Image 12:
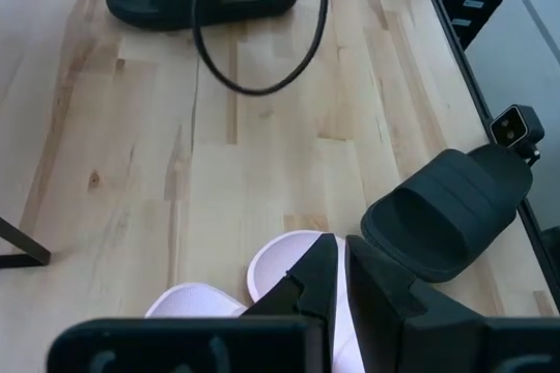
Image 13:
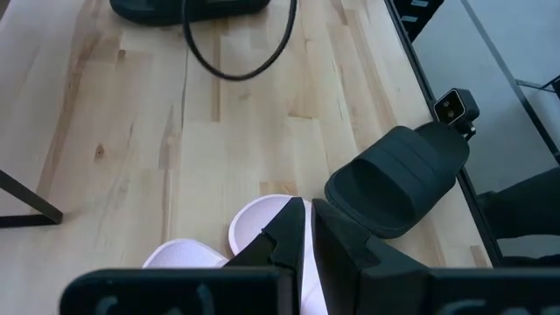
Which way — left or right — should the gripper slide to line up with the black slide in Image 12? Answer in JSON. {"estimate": "right"}
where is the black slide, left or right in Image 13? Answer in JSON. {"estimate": "right"}
